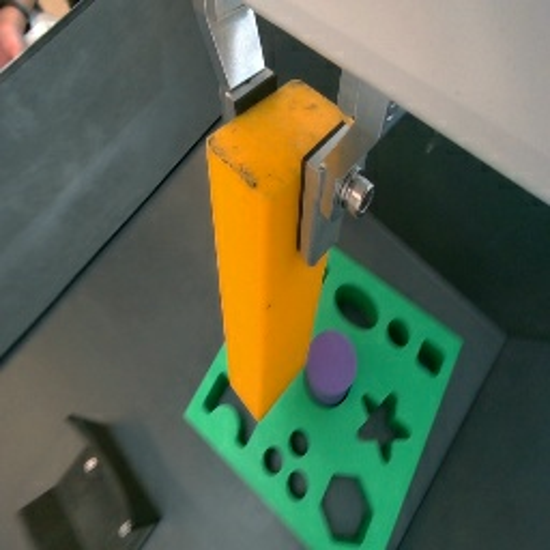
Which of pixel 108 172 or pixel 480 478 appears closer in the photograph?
pixel 480 478

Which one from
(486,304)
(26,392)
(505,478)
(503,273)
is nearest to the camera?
(505,478)

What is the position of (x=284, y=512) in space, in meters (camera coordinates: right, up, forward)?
(0.016, -0.183, 0.342)

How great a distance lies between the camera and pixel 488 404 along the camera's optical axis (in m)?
0.39

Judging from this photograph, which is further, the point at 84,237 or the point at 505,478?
the point at 84,237

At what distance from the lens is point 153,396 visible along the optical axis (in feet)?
1.45

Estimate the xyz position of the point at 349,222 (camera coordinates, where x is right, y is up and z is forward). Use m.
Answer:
(0.118, 0.058, 0.495)

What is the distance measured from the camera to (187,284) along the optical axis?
0.49 metres

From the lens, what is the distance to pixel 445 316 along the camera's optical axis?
1.436ft

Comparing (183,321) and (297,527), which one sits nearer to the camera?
(297,527)

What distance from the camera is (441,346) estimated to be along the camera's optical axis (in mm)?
378

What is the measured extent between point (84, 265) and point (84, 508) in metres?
0.25

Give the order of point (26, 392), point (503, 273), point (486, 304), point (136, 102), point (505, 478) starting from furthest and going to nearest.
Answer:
point (136, 102) → point (26, 392) → point (486, 304) → point (503, 273) → point (505, 478)

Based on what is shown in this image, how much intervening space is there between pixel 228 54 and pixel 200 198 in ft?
1.38

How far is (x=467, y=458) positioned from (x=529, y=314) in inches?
5.78

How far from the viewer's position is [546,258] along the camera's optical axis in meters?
0.35

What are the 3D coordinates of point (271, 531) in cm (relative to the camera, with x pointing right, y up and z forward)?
(0.3, -22.1, 38.1)

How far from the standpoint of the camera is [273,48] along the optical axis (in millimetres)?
483

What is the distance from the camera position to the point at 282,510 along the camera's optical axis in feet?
1.12

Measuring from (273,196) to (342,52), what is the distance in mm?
44

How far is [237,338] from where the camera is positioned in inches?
7.73

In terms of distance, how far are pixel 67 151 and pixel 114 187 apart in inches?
2.85

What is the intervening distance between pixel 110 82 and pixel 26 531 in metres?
0.45
